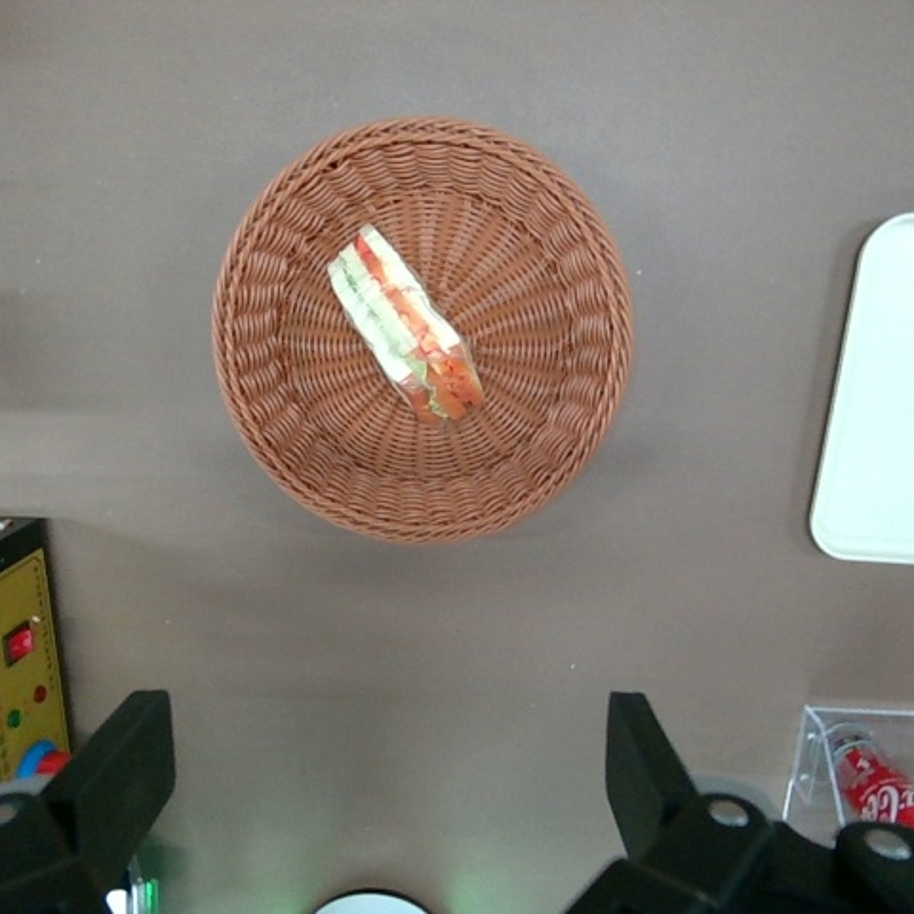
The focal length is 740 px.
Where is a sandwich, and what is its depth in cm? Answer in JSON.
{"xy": [406, 328], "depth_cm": 45.8}
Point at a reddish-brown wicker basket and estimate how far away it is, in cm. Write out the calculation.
Position in the image: (543, 383)
Edges: (273, 181), (570, 479)
Size in the image = √((570 − 273)² + (479 − 181)²) = 421 px
Physical size ≈ 29.0 cm
Distance = focal length × physical size / size in the image = 740 × 29.0 / 421 = 51.0 cm
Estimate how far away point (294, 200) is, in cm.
50.3
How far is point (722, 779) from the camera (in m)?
0.653
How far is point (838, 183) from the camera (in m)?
0.533
